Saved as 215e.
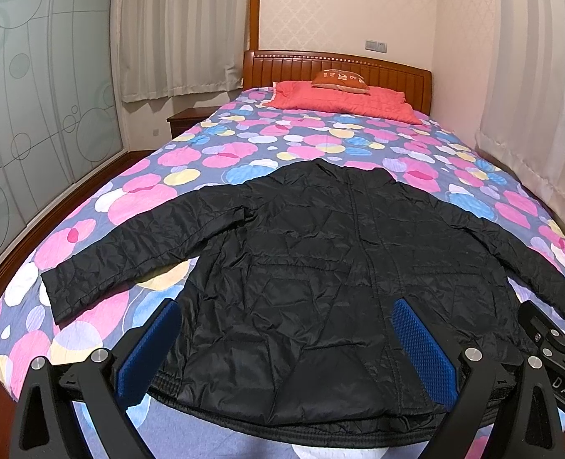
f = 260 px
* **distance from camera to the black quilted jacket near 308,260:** 1.2 feet
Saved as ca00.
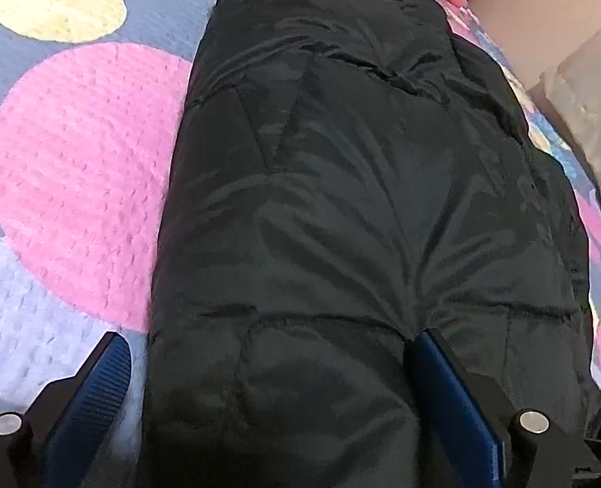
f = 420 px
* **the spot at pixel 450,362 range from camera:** 0.3 feet
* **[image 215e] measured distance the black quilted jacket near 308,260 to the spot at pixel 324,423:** 0.7 feet
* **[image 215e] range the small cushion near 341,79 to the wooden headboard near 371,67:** 1.4 feet
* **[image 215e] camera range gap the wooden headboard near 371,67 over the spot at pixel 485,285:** 3.9 feet
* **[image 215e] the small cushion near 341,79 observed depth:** 4.3 feet
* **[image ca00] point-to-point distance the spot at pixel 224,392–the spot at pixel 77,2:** 0.8 feet
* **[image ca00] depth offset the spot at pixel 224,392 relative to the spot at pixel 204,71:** -0.2 feet
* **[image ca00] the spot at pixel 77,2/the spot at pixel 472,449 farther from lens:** the spot at pixel 77,2
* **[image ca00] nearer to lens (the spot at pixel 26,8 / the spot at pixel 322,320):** the spot at pixel 322,320
